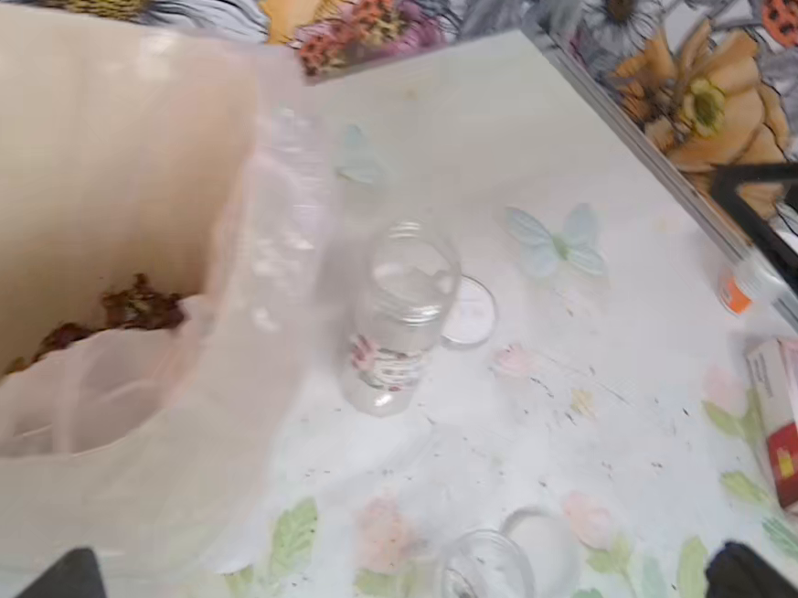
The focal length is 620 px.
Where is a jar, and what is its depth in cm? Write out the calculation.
Location: (410, 263)
Opposite edges: (354, 303), (440, 333)
Size in the image = sqrt((440 - 354)^2 + (333 - 303)^2) = 91 px
True size ≈ 5.7 cm
Distance from the camera = focal length * true size / size in the image = 620 * 5.7 / 91 = 38.8 cm
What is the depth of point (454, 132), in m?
0.700
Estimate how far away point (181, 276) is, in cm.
44.4
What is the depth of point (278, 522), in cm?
43.5
